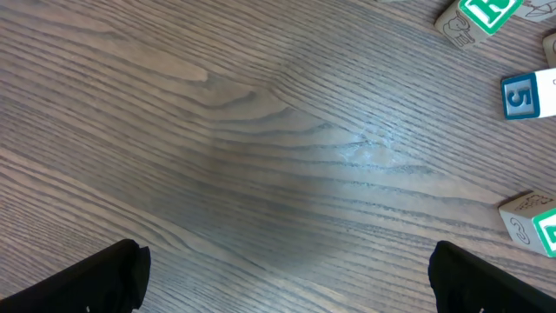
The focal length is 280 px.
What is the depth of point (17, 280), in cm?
23.6
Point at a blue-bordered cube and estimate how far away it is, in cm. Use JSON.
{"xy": [530, 88], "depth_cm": 18.3}
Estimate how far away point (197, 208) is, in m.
0.225
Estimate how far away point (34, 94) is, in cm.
22.6
